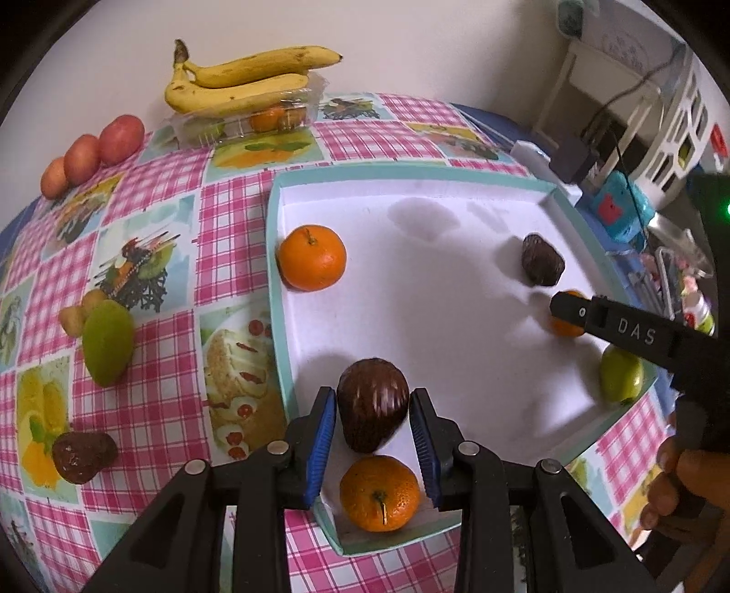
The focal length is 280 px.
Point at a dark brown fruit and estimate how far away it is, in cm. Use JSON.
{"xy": [373, 394], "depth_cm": 10.8}
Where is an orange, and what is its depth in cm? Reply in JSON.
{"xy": [378, 491], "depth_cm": 10.0}
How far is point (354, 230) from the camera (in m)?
0.194
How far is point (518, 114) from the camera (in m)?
0.436
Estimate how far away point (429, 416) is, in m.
0.093
